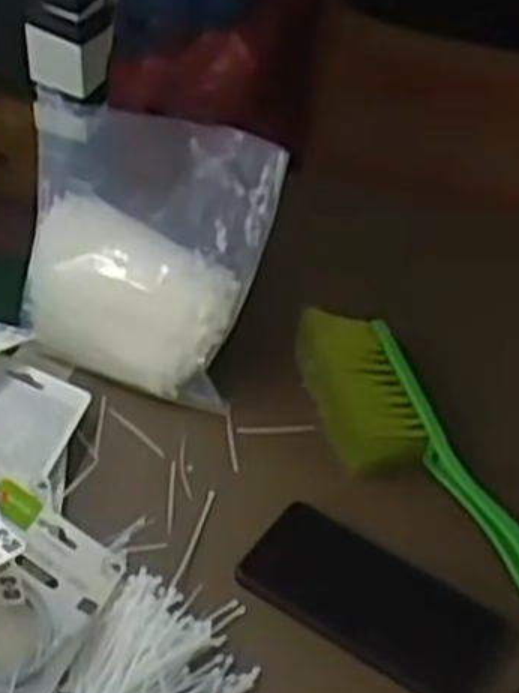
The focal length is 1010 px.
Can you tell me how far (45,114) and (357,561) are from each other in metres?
0.38

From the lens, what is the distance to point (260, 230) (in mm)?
744

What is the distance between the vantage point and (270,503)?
0.71 meters

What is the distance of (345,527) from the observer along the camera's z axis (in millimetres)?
707

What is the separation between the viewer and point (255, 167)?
2.407 ft

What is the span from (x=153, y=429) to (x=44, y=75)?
25.7cm

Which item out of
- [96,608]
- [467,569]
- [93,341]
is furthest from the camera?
[93,341]

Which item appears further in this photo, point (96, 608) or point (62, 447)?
point (62, 447)

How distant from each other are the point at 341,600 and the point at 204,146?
325 mm

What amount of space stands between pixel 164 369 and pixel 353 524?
183 mm

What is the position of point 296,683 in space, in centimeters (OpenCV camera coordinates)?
(2.5, 21.0, 61.4)

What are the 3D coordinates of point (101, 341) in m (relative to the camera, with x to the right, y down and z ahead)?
(-0.120, -0.004, 0.770)

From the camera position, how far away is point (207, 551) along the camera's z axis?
0.68 m

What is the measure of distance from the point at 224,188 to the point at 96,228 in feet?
0.36

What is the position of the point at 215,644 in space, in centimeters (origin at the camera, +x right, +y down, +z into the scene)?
(-2.7, 18.9, 62.5)

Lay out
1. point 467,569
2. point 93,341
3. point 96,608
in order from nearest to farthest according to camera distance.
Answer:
point 96,608, point 467,569, point 93,341

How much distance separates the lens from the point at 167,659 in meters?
0.60

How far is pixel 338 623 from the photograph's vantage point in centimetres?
65.1

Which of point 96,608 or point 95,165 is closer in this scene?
point 96,608

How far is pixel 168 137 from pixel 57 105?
79mm

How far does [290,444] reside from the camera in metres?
0.76

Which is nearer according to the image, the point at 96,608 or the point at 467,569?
the point at 96,608

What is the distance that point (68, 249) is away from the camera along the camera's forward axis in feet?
2.48
